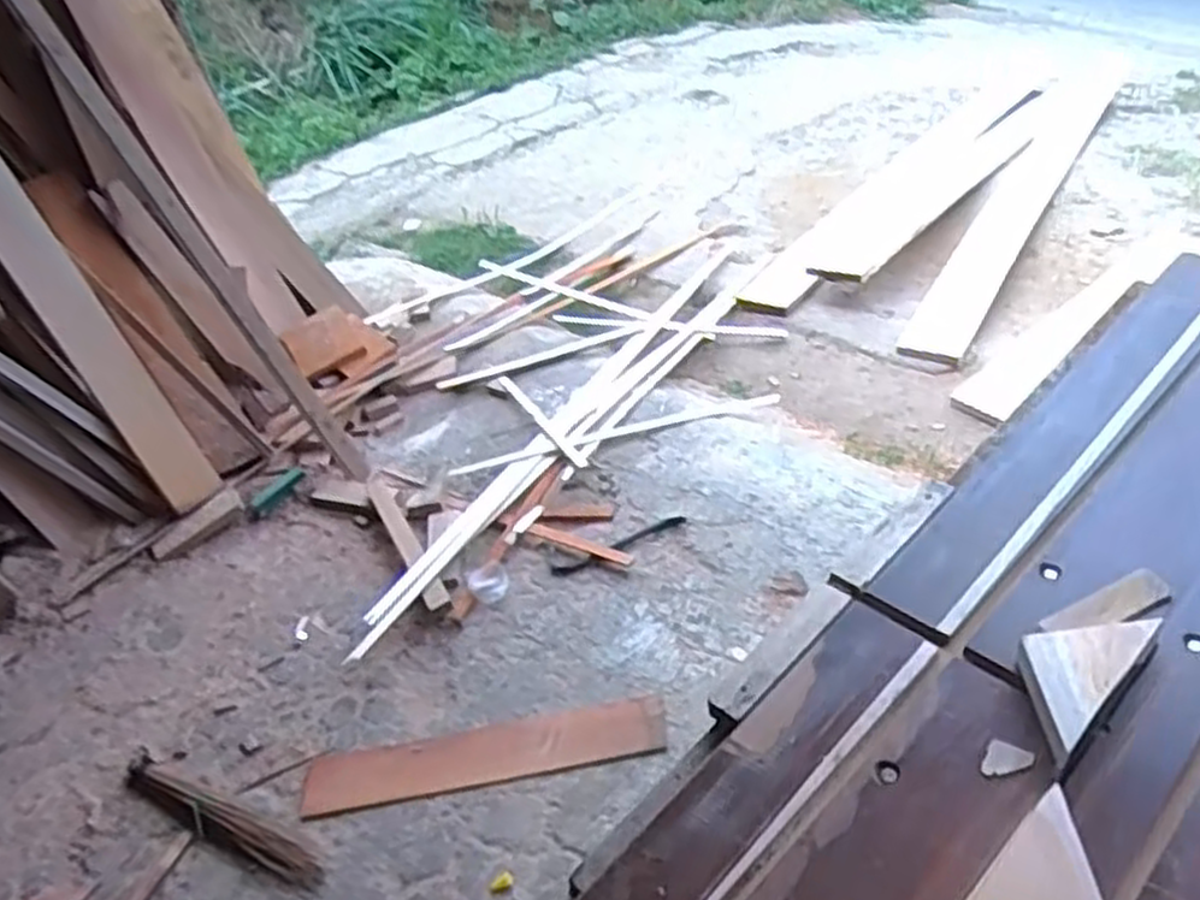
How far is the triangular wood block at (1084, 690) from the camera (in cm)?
64.6
